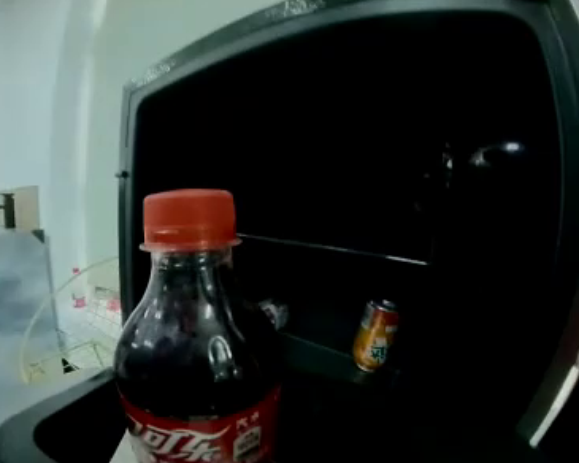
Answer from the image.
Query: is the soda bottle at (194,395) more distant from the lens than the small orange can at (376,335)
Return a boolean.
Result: False
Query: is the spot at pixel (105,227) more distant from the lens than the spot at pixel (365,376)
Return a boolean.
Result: True
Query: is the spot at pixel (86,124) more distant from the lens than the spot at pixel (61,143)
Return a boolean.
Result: True
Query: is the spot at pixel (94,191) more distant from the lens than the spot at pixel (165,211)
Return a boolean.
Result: True
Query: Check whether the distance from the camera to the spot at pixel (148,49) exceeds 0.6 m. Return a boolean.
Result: True
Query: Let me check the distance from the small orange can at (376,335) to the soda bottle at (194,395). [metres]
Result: Straight line: 0.395 m.
